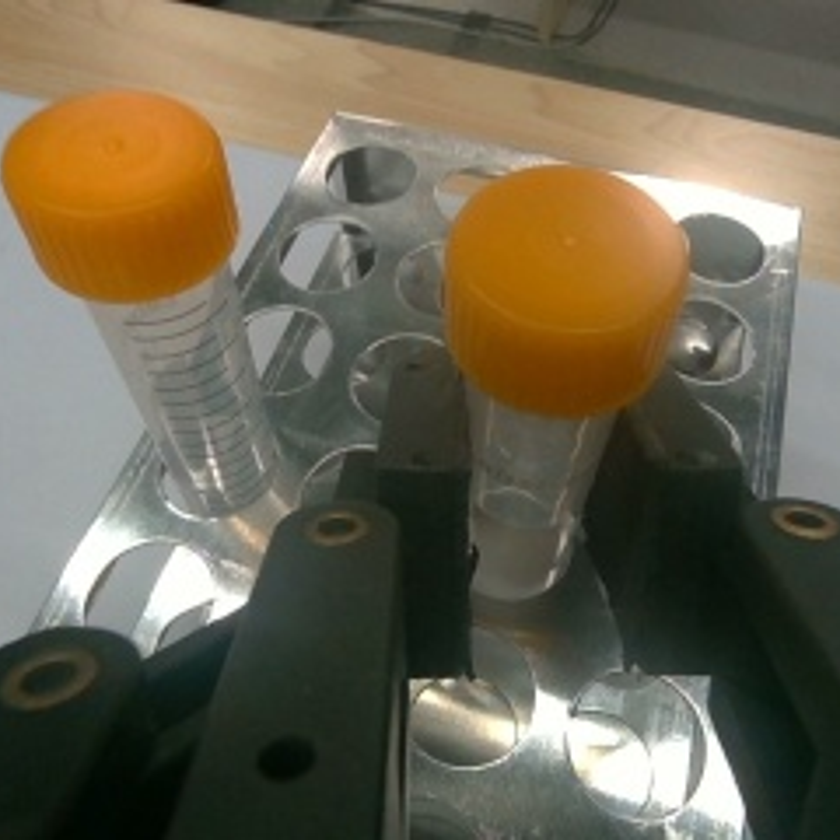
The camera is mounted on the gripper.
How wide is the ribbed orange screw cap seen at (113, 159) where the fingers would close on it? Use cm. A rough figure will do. Probably around 2 cm.
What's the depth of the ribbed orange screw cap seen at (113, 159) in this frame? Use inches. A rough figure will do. It's about 3 in away.
